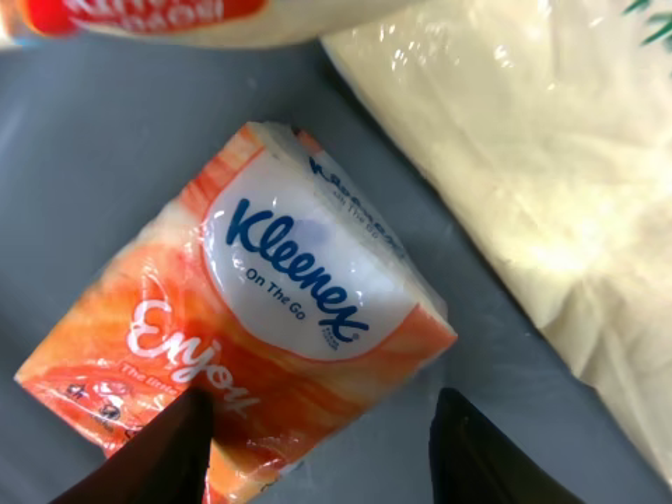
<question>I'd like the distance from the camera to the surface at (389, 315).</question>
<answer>2.9 inches</answer>
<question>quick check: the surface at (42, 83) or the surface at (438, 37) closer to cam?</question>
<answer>the surface at (438, 37)</answer>
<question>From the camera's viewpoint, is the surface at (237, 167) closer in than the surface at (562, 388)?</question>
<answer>yes</answer>
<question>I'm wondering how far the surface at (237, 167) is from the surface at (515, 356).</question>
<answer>2.9 inches</answer>
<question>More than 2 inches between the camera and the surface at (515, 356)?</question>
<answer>yes</answer>
